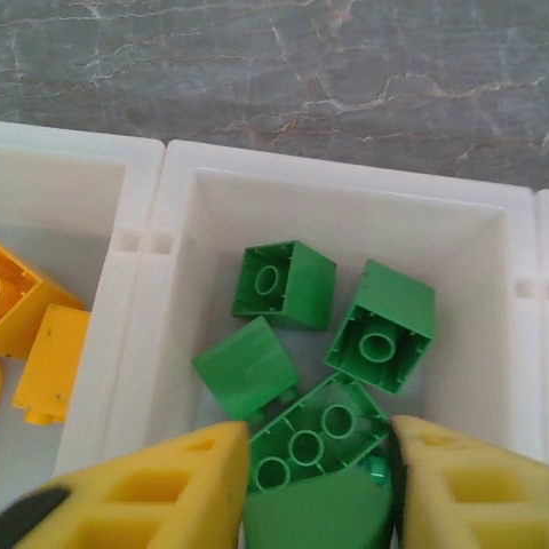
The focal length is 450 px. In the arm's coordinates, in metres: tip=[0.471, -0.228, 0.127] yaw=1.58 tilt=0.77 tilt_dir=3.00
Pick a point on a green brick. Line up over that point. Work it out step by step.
Green brick: at (316, 518)
Where the gripper would land: (288, 430)
Gap right in the picture: about 0.001 m
Gap up in the picture: about -0.015 m
Picture right, in the arm's axes = (cos(yaw), sin(yaw)) = (cos(1.58), sin(1.58)) = (-0.009, 1.000)
Picture up, in the arm's axes = (-sin(yaw), cos(yaw)) = (-1.000, -0.009)
Move = gap right * picture right + gap up * picture up = 0.001 * (-0.009, 1.000) + (-0.015) * (-1.000, -0.009) = (0.015, 0.001) m
New position = tip + move = (0.471, -0.228) + (0.015, 0.001) = (0.486, -0.227) m
Distance to move = sqrt(0.015^2 + 0.001^2) = 0.015 m
Lined up to begin with (within 0.02 m)? 0.015 < 0.02, so yes
